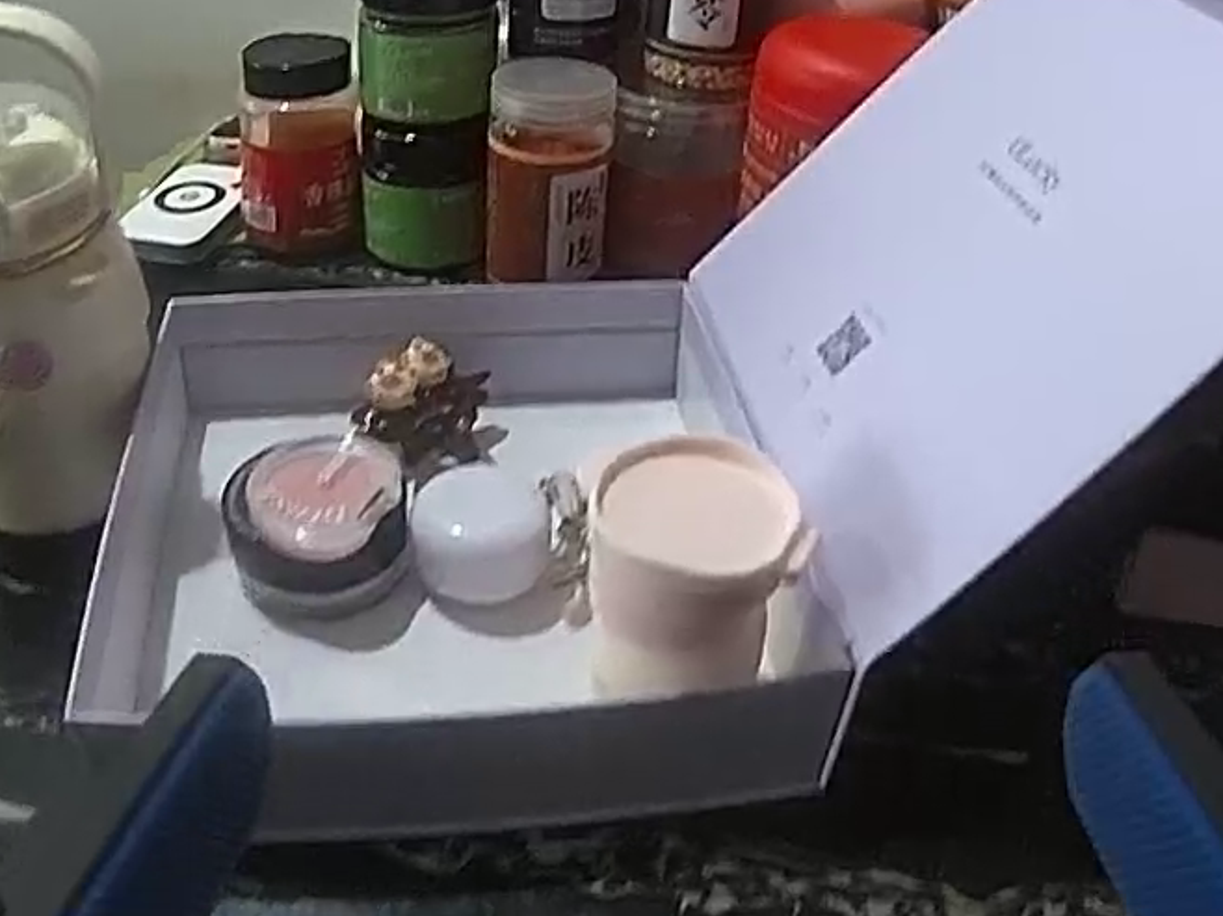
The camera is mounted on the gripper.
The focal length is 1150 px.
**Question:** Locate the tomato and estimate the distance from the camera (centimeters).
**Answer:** not found

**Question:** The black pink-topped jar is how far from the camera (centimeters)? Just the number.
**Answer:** 36.4

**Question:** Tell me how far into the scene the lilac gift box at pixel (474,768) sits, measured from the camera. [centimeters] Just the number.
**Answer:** 30.2

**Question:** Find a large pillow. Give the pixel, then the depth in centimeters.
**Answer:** large pillow not visible

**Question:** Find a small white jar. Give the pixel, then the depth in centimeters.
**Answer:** (502,536), 38.2 cm

